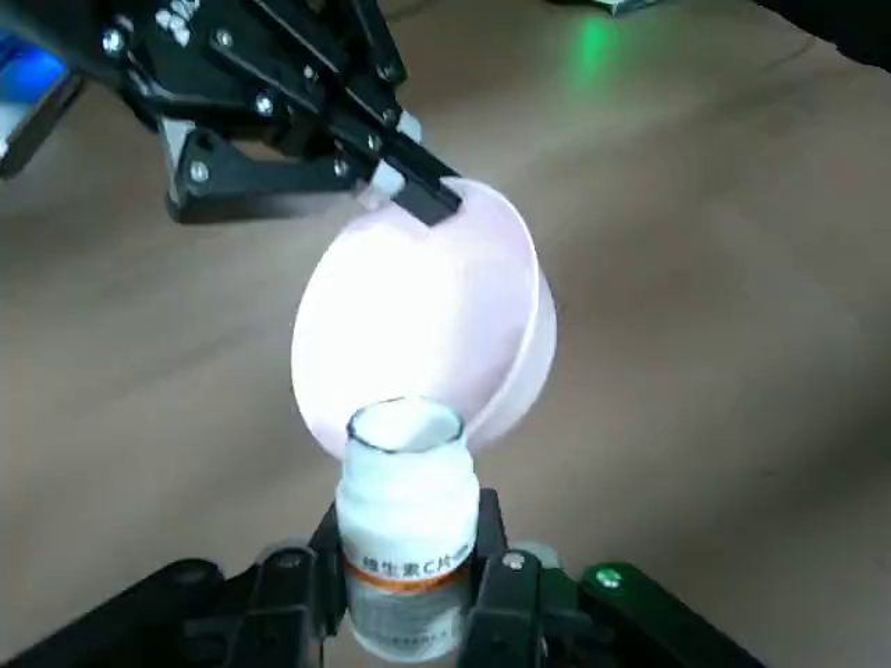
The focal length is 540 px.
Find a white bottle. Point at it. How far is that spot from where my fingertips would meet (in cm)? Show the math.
Where the fingertips would meet: at (419, 516), depth ≈ 15.6 cm
White bottle: at (409, 486), depth ≈ 10.9 cm
Forward = object depth - fingertip depth = 10.9 - 15.6 = -4.7 cm
Right of the fingertips ≈ 0.1 cm
Down from the fingertips ≈ -2.1 cm
Straight-line distance = sqrt(forward^2 + right^2 + down^2) = sqrt((-4.7)^2 + 0.1^2 + (-2.1)^2) = 5.1 cm
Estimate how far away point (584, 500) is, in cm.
40.0
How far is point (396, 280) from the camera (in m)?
0.269
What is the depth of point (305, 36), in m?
0.193
